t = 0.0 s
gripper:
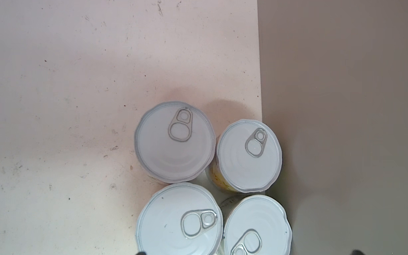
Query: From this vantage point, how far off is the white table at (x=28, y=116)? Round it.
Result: I'd say 26 centimetres.
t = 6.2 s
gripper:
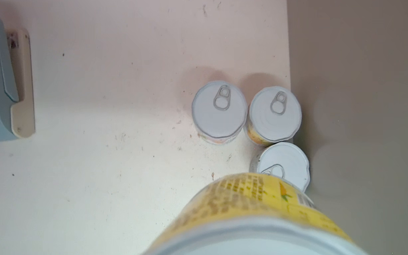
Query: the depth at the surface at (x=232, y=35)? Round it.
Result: It's 39 centimetres away.
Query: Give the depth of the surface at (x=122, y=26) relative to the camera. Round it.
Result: Roughly 40 centimetres from the viewpoint.
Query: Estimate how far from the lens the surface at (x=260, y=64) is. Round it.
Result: Maybe 38 centimetres.
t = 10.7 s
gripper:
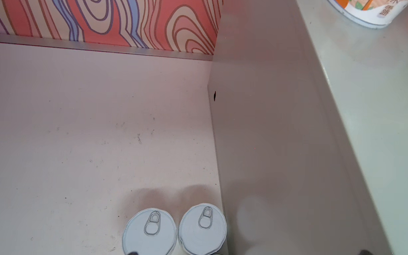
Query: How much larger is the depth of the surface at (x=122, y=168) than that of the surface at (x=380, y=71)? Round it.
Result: Around 31 centimetres, I think.
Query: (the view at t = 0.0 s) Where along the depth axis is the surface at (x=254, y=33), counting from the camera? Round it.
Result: Close to 35 centimetres.
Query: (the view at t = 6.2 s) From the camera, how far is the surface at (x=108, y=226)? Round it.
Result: It's roughly 34 centimetres from the lens.
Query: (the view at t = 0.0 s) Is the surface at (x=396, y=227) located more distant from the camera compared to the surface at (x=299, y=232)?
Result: nope
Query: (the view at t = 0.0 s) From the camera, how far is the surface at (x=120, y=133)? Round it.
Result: It's 28 centimetres away.
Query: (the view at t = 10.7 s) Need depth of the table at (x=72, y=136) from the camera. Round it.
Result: It's 47 centimetres away.
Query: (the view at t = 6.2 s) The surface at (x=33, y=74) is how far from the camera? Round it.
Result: Depth: 38 centimetres.
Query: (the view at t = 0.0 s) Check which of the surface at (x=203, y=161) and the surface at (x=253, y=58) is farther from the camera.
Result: The surface at (x=253, y=58), I'd say.
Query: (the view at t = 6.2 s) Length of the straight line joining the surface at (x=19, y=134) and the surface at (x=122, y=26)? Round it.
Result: Straight line: 20 centimetres.
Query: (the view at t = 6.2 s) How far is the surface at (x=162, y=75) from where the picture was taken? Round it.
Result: Close to 38 centimetres.
